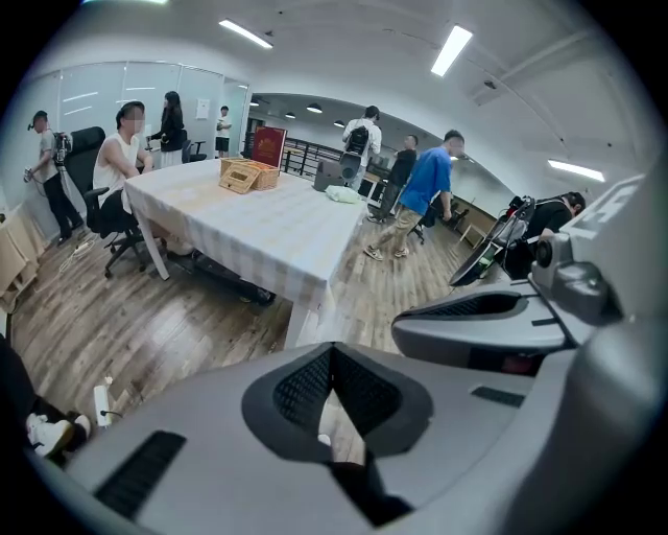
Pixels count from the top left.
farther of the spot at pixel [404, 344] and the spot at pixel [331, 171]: the spot at pixel [331, 171]
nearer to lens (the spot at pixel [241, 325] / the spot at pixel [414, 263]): the spot at pixel [241, 325]
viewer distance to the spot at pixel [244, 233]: 37.0 cm
